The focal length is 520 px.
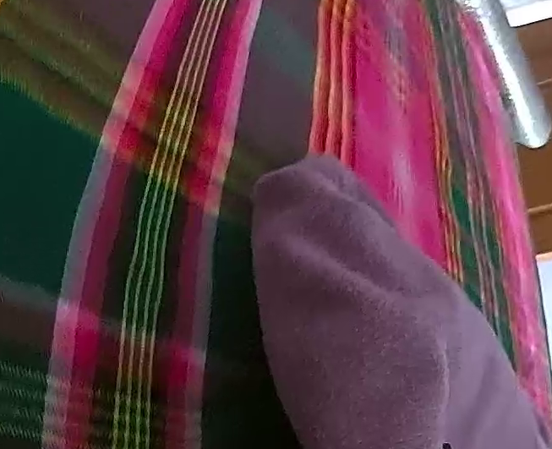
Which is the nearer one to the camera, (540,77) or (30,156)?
(30,156)

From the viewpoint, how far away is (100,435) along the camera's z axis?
0.274 feet

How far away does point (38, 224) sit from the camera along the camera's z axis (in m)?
0.09

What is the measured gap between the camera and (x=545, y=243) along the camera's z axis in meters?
1.23

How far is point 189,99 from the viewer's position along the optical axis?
129 millimetres

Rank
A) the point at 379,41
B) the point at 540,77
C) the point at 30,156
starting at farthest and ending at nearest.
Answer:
the point at 540,77 > the point at 379,41 > the point at 30,156

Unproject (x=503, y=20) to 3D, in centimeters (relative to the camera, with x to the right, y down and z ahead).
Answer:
(26.9, -27.2, 58.7)

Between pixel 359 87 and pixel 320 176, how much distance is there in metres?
0.10

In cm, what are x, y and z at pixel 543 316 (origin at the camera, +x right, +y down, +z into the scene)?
(28.3, 9.4, 49.8)

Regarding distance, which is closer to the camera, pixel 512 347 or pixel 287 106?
pixel 287 106

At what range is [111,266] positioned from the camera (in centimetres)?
9.7

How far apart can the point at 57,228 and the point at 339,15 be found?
178mm

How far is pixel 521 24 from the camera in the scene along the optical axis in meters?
1.76

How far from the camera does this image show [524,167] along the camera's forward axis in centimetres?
140.3

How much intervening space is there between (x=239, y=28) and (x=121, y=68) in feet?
0.18

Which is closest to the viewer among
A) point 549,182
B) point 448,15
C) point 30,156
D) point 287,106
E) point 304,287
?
point 30,156

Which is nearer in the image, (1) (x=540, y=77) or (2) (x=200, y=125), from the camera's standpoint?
(2) (x=200, y=125)

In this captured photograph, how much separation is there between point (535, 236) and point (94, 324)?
1372mm

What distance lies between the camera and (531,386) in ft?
1.22

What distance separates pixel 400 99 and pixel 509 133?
42.4cm

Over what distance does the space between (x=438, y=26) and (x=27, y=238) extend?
402mm

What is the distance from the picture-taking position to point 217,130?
0.443 feet

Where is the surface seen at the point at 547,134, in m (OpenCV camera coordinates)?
(0.394, -0.148, 0.700)
